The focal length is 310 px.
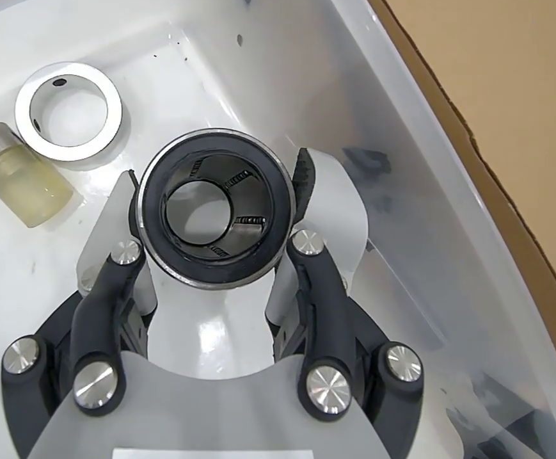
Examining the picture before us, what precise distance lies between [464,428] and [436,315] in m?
0.07

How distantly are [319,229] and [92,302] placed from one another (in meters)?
0.07

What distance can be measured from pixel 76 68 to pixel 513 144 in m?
0.22

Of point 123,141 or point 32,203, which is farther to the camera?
point 123,141

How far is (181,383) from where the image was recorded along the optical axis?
0.211 ft

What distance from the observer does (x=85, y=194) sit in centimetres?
14.3

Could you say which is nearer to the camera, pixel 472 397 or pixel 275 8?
pixel 275 8

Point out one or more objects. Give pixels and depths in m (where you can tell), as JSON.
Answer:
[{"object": "silver metal ring", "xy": [67, 115]}, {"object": "black-rimmed cylindrical bearing", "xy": [215, 216]}, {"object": "clear plastic bin", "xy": [377, 60]}, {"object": "threaded stud", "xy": [15, 175], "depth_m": 0.116}]

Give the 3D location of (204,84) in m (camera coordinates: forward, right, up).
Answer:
(0.160, -0.042, 0.079)

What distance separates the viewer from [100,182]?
0.475 ft

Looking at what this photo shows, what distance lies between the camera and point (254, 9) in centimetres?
11.5

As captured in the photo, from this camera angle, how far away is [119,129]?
0.481 ft

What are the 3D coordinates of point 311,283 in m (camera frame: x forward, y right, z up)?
(0.085, 0.007, -0.014)

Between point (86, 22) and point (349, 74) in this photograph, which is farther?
point (86, 22)

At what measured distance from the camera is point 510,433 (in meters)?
0.14

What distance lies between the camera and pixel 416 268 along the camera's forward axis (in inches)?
5.24

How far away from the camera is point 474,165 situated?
0.09m

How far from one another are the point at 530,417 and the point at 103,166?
0.20 meters
